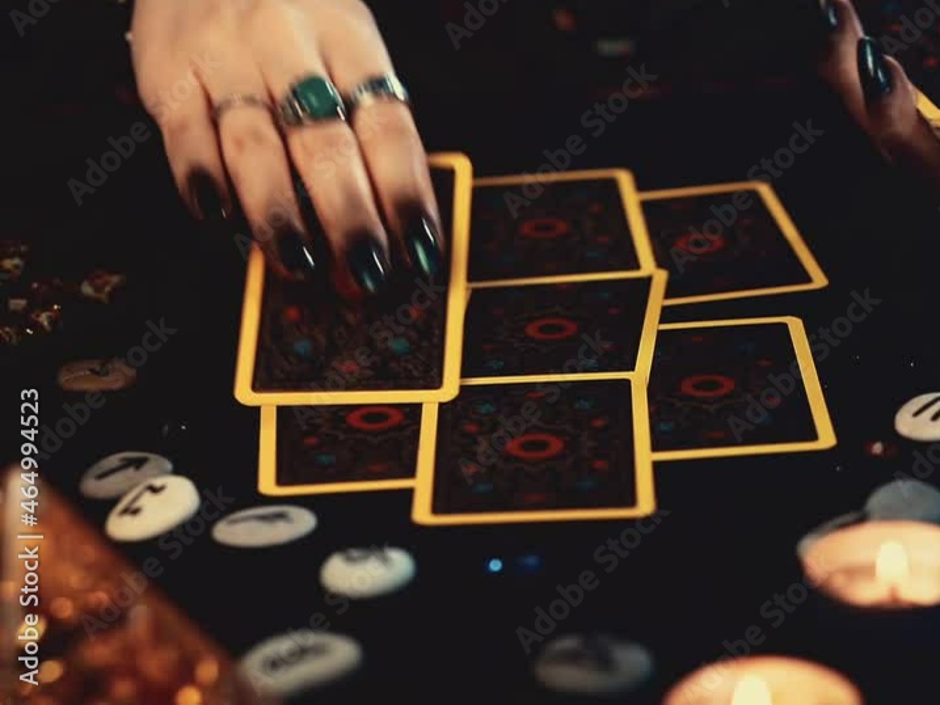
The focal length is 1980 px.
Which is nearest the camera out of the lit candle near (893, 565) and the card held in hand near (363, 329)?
I'd say the lit candle.
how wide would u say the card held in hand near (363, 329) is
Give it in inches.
2.8 inches or so.
